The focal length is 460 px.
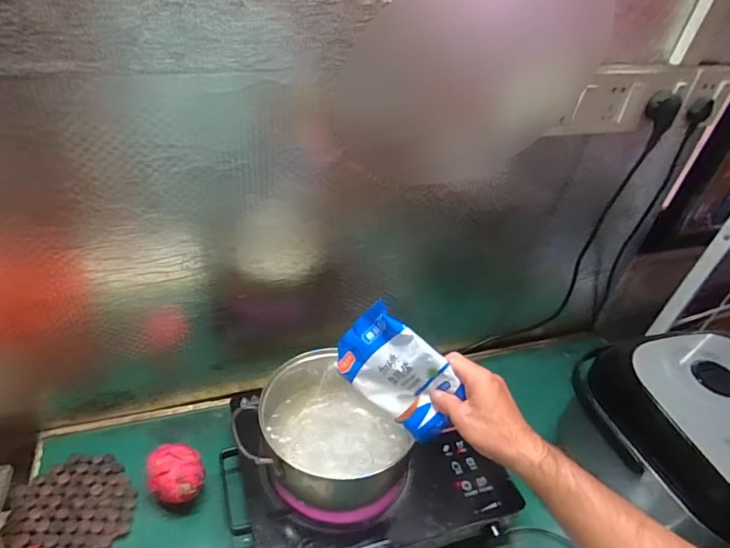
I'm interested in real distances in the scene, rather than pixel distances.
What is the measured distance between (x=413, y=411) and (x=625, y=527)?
232 mm

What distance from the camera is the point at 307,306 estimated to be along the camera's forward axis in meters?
0.92

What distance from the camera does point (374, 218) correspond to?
834mm

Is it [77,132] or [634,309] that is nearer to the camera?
[77,132]

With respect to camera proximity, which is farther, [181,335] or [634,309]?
[634,309]

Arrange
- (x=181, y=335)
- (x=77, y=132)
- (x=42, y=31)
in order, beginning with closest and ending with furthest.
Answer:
(x=42, y=31) < (x=77, y=132) < (x=181, y=335)

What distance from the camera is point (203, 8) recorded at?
502 millimetres

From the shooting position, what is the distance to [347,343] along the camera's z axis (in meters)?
0.56

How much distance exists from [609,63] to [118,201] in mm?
739

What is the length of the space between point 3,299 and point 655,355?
3.135 feet

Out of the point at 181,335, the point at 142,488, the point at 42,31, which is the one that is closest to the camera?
the point at 42,31

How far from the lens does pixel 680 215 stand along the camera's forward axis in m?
1.06

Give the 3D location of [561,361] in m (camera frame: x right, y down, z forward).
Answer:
(0.483, 0.221, 1.169)

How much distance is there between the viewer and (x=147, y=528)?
64.4 centimetres

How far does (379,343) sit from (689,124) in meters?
0.68

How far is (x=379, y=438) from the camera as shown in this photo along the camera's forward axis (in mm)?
706

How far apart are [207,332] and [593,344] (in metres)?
0.93

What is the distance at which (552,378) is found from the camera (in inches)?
46.07

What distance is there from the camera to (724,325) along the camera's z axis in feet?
3.46

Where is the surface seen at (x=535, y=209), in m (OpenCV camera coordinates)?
(0.325, -0.120, 0.921)

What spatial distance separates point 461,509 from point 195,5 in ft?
2.40

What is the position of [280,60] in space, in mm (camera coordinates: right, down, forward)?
(-103, -253, 565)

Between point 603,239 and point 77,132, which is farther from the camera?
point 603,239
